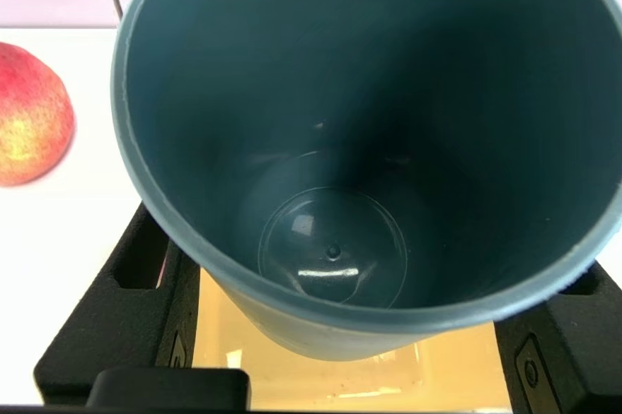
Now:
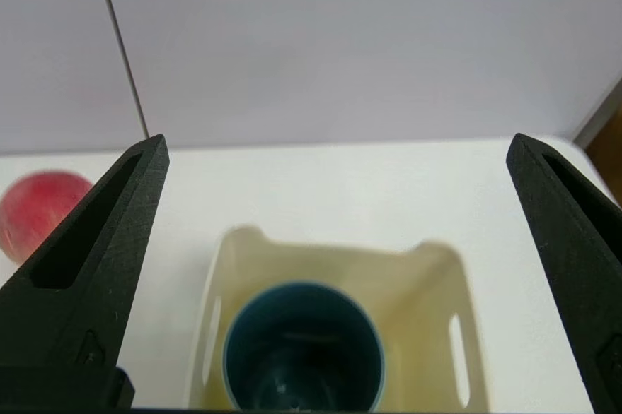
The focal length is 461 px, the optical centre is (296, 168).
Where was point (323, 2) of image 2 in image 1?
out of view
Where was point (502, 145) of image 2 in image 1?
hidden
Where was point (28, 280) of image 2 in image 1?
on the gripper
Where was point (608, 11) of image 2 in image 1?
out of view
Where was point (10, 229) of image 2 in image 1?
out of view
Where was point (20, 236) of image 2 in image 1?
out of view
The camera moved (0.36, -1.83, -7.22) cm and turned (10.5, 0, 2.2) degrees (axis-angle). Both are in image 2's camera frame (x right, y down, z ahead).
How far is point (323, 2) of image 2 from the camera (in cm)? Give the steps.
In image 1: out of view, so can't triangulate
Depth: about 33.2 cm
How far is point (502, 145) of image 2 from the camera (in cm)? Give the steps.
In image 1: hidden, so can't triangulate
Depth: about 46.4 cm
